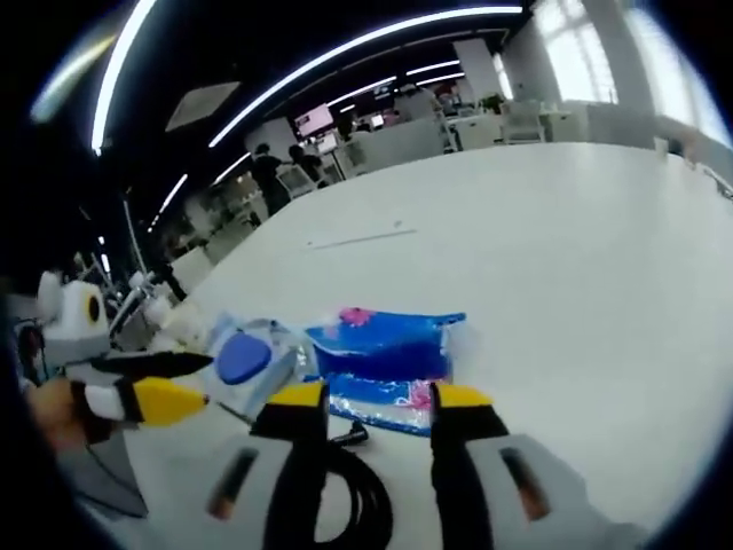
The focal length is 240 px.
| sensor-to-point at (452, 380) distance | 6.4 inches |
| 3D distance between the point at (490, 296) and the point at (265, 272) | 17.3 inches |
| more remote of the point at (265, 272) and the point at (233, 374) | The point at (265, 272) |
